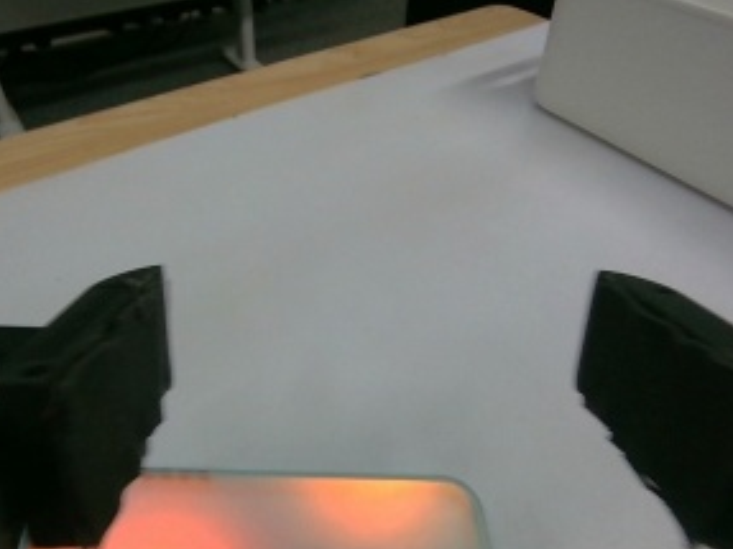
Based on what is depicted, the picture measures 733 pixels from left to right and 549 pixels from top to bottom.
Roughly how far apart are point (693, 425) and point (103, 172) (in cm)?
32.1

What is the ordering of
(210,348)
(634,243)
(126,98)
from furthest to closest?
1. (126,98)
2. (634,243)
3. (210,348)

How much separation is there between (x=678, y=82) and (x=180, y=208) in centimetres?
28.7

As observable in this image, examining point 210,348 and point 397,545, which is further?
point 210,348

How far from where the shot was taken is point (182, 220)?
0.29 m

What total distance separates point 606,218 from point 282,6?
7.429 ft

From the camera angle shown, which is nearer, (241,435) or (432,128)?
(241,435)

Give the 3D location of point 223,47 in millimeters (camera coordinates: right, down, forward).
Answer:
(-490, -774, 1866)

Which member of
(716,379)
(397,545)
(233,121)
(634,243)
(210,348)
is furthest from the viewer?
(233,121)

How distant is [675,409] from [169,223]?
0.26 metres

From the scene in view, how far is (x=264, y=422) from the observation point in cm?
20.8

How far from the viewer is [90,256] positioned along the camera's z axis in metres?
0.27

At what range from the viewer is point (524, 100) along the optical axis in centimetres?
41.9

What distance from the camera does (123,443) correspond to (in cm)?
7.7

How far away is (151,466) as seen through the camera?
191 mm

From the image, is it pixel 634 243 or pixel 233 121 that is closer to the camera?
pixel 634 243

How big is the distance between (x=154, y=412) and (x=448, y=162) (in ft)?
0.96

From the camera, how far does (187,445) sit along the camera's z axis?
0.650 feet

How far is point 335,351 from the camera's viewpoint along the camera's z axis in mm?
237

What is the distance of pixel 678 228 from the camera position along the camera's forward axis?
0.32 metres

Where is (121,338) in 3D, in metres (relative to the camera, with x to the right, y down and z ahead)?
(-0.035, 0.009, 0.076)

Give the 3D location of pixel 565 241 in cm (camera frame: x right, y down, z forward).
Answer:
(10.5, -1.8, 30.5)
